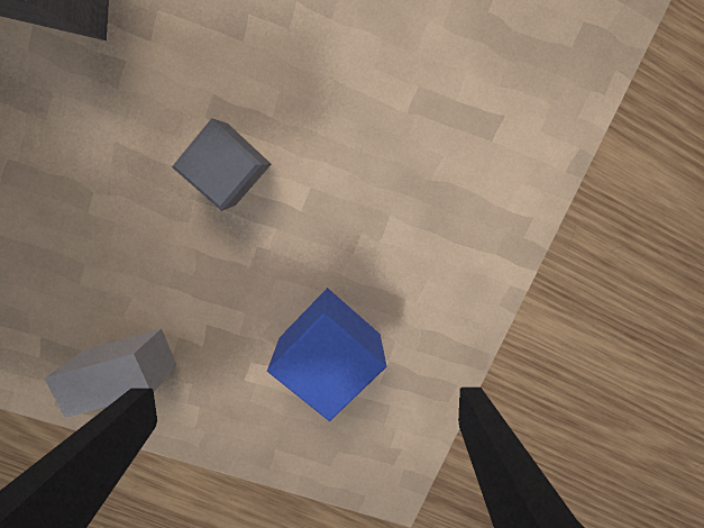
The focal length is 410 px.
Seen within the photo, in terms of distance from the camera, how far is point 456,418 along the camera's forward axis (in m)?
0.208

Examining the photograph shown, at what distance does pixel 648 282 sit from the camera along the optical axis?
0.193m

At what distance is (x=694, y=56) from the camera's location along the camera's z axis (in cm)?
16.9

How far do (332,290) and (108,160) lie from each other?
0.112m

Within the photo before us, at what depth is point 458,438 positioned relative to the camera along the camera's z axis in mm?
212

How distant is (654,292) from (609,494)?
4.56 inches

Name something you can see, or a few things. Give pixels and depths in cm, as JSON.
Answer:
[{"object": "block", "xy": [110, 372], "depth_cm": 16.9}, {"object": "cube", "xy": [328, 355], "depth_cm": 16.0}]

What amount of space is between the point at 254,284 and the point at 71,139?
3.83 inches

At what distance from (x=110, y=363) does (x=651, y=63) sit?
25.7 cm

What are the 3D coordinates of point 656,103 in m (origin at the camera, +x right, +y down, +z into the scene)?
(0.129, -0.068, 0.173)

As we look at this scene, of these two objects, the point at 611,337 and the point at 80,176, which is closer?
the point at 80,176

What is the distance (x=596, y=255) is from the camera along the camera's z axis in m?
0.189

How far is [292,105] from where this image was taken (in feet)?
0.557

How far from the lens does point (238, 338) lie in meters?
0.195

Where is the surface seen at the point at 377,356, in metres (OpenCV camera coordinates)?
(0.010, 0.037, 0.164)

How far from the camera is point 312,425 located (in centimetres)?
20.7

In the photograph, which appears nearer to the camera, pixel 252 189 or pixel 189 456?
pixel 252 189
